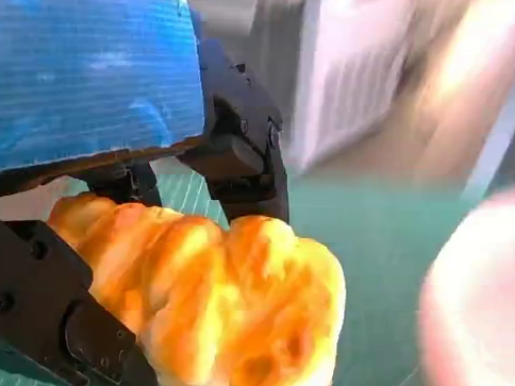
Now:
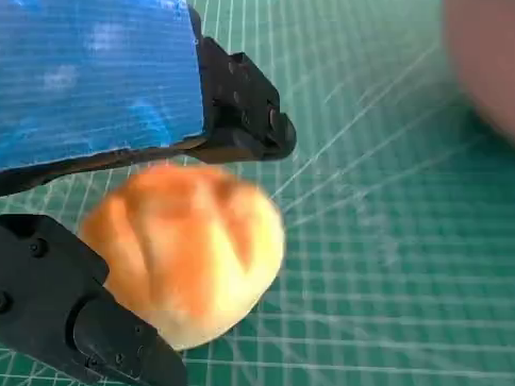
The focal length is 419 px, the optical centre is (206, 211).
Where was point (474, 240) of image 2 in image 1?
out of view
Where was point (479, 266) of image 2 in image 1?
out of view
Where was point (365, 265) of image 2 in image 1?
out of view
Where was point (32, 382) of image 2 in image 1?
out of view
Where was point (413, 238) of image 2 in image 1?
out of view
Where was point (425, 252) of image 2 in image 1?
out of view
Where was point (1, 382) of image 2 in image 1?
out of view
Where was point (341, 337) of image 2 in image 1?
out of view
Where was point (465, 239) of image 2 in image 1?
out of view
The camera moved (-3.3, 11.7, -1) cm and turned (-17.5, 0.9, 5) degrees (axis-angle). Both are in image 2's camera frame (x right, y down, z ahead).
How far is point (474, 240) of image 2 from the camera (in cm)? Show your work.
Match in image 1: out of view, so can't triangulate
Depth by eye: about 18.0 cm
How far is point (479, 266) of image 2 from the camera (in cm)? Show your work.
Match in image 1: out of view, so can't triangulate
Depth by eye: about 17.3 cm
